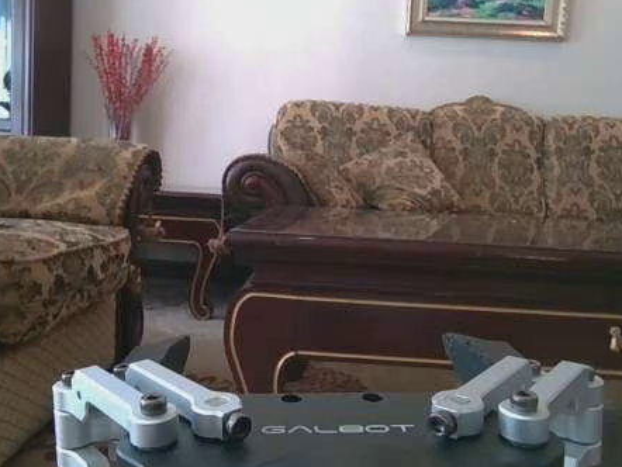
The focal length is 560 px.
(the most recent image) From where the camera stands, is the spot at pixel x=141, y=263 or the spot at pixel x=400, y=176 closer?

The spot at pixel x=400, y=176

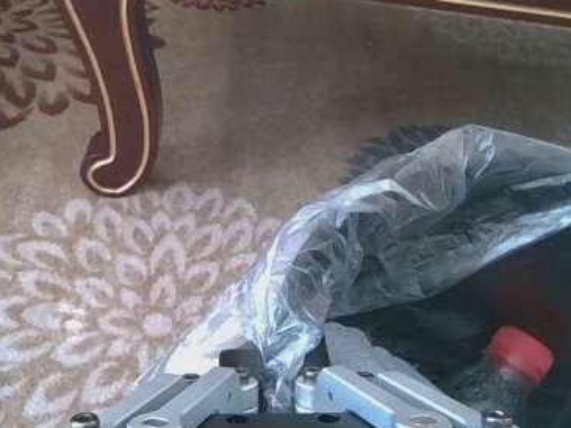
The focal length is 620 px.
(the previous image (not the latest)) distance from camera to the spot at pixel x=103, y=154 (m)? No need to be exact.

1.5 m

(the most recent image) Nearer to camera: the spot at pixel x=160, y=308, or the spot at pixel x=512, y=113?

The spot at pixel x=160, y=308

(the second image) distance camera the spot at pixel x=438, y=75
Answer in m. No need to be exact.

1.1 m

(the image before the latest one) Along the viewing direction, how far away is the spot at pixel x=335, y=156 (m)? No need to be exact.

2.6 m

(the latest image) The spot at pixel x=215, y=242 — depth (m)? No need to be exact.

0.7 m

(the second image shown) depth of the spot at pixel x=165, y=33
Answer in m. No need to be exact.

1.1 m

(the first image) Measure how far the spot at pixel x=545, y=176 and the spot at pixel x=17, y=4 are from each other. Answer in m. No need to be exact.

2.6 m

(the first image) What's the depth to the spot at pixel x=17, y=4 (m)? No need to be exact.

2.5 m

